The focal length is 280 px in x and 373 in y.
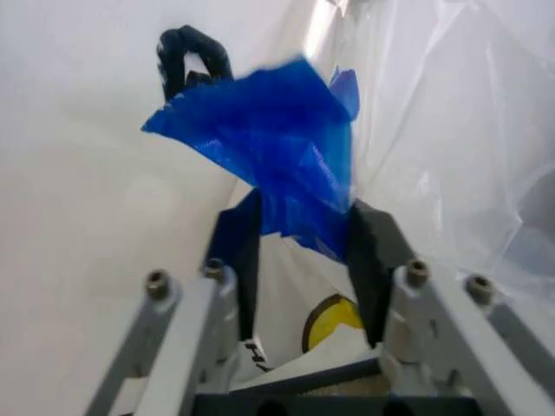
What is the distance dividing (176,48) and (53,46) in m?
0.088

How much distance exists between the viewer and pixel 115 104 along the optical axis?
9.05 inches

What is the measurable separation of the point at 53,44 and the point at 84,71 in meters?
0.022

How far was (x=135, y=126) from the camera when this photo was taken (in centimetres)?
24.1

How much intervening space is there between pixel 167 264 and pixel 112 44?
17.0cm

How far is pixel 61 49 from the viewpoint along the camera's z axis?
209mm

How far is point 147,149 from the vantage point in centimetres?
25.2

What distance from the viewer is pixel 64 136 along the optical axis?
0.756 feet

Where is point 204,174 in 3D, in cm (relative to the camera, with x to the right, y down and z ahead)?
(-7.1, -2.5, 27.6)

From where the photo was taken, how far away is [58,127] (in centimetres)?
22.7

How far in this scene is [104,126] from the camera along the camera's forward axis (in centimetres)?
23.5

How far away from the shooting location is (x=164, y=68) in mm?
226

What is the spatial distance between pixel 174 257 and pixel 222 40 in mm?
175

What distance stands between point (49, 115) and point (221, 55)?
0.464 feet

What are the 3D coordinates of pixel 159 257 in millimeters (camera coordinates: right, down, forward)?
(-126, 40, 304)

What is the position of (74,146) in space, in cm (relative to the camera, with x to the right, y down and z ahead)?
(-17.0, -4.0, 23.5)

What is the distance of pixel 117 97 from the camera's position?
228mm

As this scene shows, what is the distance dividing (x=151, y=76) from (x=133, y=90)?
0.057 feet
